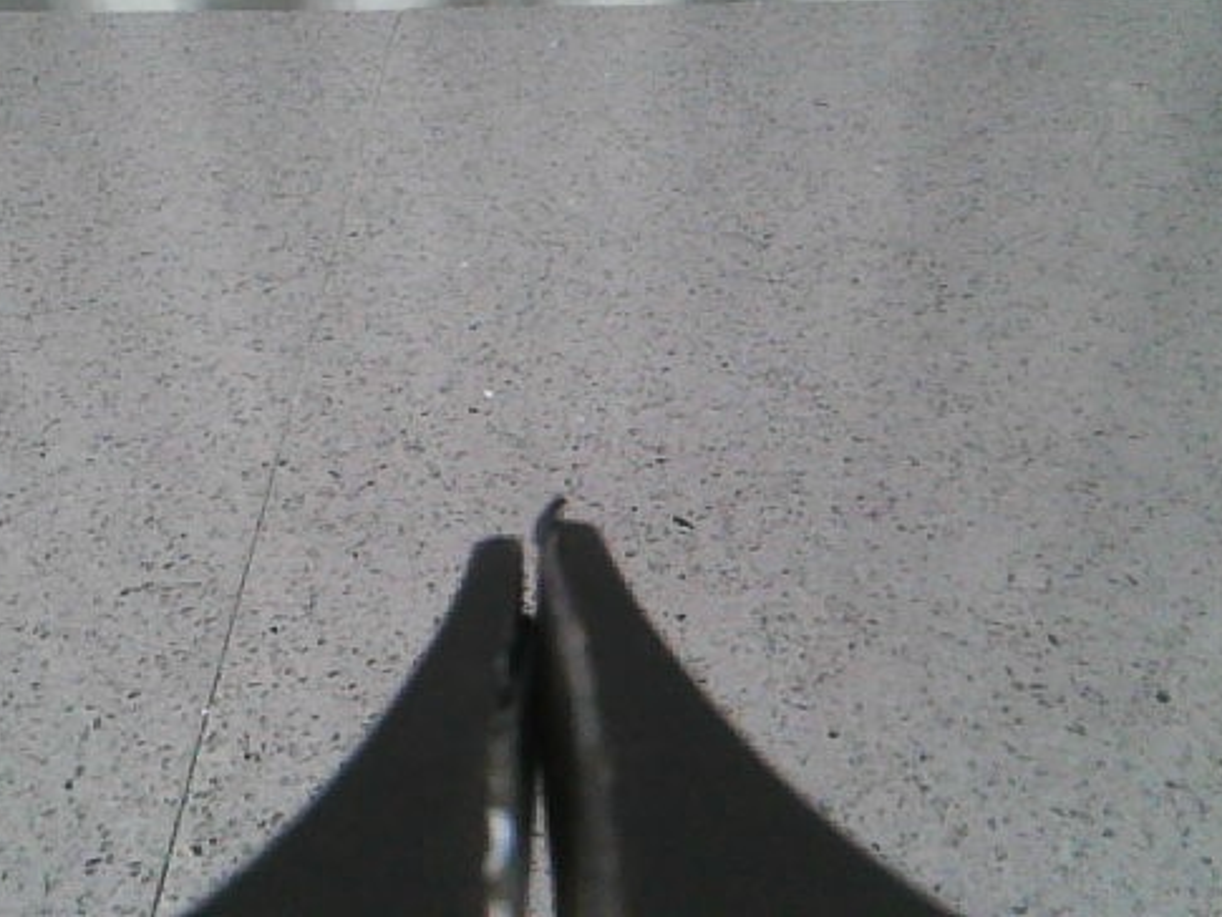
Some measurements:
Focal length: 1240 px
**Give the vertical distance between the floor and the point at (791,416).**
Roughly 0.0 in

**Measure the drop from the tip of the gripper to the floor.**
Roughly 6.9 in

